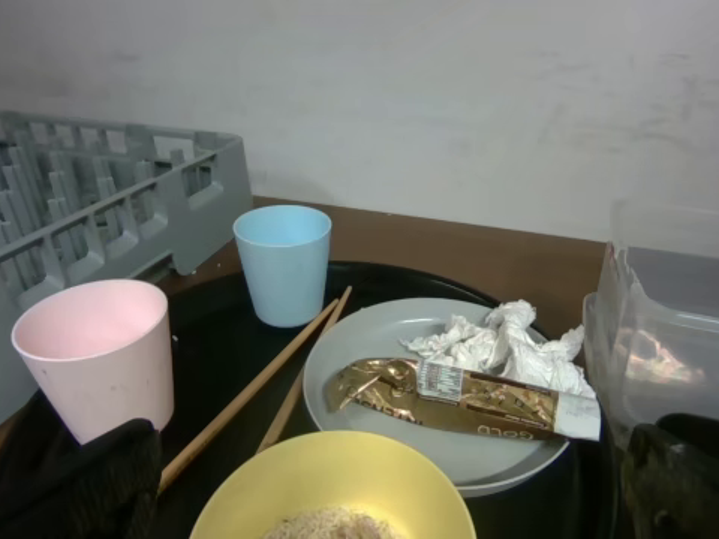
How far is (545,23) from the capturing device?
0.489m

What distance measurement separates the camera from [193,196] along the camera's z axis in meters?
0.494

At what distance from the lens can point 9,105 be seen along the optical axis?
74.8 centimetres

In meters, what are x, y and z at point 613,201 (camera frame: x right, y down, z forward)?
(0.298, -0.080, 0.550)

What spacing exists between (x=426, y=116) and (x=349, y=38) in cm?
12.3

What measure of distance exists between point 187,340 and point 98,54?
1.579 ft

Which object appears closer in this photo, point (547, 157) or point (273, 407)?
point (273, 407)

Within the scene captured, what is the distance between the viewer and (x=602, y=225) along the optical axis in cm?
56.7

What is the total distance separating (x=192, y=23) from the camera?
60.3 centimetres

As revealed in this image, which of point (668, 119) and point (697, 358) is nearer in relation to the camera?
point (697, 358)

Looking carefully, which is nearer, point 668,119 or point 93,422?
point 93,422

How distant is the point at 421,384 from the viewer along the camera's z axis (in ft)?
0.995

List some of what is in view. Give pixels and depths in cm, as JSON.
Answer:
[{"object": "bowl", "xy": [334, 487], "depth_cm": 24.9}]

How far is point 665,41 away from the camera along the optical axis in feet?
1.521

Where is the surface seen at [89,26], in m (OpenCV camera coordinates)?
(-0.350, -0.316, 0.648)

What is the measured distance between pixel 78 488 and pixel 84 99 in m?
0.767

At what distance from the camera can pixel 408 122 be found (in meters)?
0.578

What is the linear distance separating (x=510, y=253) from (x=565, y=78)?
0.197 meters
